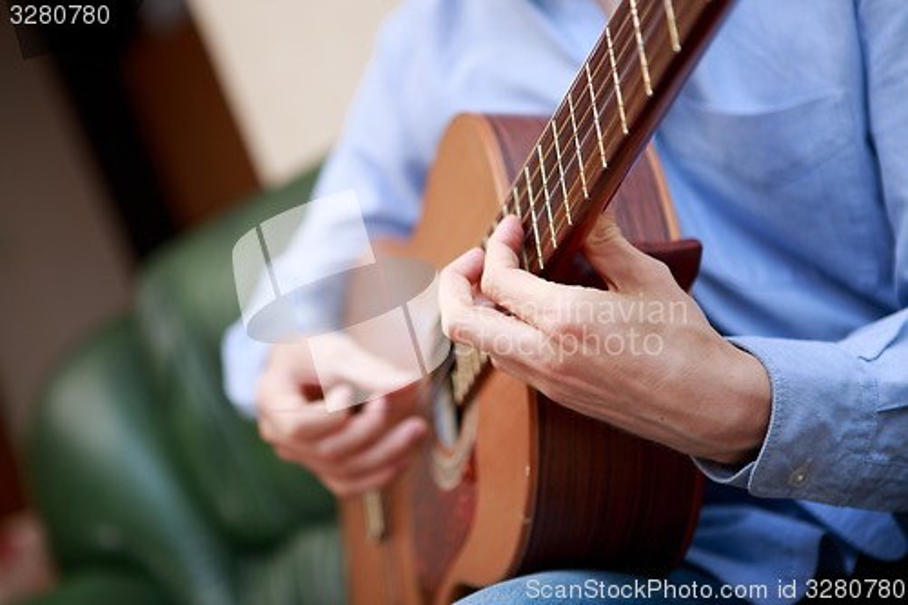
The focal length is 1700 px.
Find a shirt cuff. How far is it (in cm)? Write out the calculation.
Location: (807, 424)
Opposite edges: (789, 496), (827, 344)
Size in pixels = √((827 − 789)² + (496 − 344)²) = 157 px
Actual size ≈ 8.7 cm
Depth = focal length × actual size / size in pixels = 1700 × 8.7 / 157 = 94.2 cm
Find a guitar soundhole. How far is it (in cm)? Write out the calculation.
Location: (451, 436)
Opposite edges: (447, 373), (453, 487)
Size in pixels = √((453 − 447)² + (487 − 373)²) = 114 px
Actual size ≈ 7.8 cm
Depth = focal length × actual size / size in pixels = 1700 × 7.8 / 114 = 116.3 cm
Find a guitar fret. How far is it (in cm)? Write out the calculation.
Location: (616, 79)
Opposite edges: (607, 26), (625, 133)
Size in pixels = √((625 − 607)² + (133 − 26)²) = 109 px
Actual size ≈ 5.5 cm
Depth = focal length × actual size / size in pixels = 1700 × 5.5 / 109 = 85.8 cm
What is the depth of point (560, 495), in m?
1.014
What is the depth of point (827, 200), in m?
1.028
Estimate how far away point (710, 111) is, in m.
1.036
